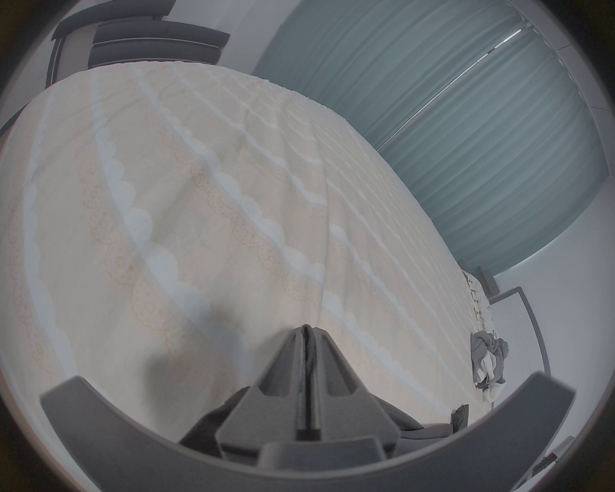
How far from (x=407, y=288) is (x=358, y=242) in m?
0.12

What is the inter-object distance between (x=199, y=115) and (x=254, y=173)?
124 millimetres

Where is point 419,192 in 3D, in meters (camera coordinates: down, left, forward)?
(-0.457, -0.959, 1.206)

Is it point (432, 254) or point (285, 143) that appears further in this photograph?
point (432, 254)

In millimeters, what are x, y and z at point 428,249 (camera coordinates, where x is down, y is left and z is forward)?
(9, -400, 472)

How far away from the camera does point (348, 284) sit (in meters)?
0.16

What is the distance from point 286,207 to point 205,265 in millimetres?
90

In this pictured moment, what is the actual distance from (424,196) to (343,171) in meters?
1.32

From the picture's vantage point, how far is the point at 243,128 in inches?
7.21

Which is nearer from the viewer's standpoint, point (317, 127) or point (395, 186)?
point (317, 127)

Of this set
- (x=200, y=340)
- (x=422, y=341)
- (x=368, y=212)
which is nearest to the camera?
(x=200, y=340)

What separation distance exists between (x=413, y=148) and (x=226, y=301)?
1.56 metres

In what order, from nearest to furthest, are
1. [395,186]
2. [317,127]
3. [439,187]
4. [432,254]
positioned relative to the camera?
[317,127]
[432,254]
[395,186]
[439,187]

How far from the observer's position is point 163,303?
0.07 metres

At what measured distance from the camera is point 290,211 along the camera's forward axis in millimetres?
155

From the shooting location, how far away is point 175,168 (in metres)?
0.10

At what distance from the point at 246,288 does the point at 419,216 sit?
0.82 m

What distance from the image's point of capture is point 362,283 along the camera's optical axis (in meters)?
0.17

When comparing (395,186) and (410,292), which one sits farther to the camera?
(395,186)

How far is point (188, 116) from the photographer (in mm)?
140

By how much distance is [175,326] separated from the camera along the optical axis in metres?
0.07

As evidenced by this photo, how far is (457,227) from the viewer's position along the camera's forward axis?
115.4cm

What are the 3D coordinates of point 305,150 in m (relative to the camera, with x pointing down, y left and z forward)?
(-0.158, 0.001, 0.253)
